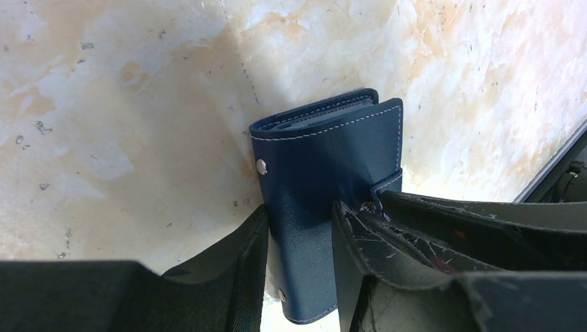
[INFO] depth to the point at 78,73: 4 in.
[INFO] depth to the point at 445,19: 7 in.
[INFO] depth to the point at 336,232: 5 in.
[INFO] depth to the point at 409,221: 6 in.
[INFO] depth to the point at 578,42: 11 in.
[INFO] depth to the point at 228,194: 6 in.
